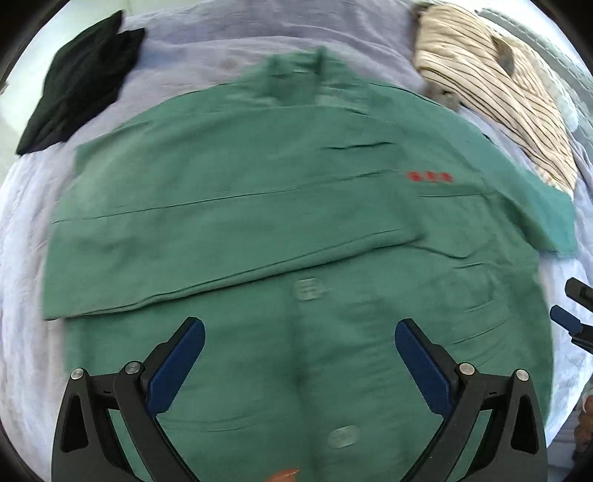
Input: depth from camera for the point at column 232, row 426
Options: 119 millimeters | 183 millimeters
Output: 119 millimeters
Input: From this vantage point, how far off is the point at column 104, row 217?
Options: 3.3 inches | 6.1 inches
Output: 6.1 inches
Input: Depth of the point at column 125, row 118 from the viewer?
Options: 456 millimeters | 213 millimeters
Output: 213 millimeters
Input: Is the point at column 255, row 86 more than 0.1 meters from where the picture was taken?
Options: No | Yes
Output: Yes
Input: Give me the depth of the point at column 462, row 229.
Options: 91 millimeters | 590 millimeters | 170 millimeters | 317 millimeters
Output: 170 millimeters
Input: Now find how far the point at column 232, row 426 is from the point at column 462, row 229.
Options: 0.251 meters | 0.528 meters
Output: 0.251 meters
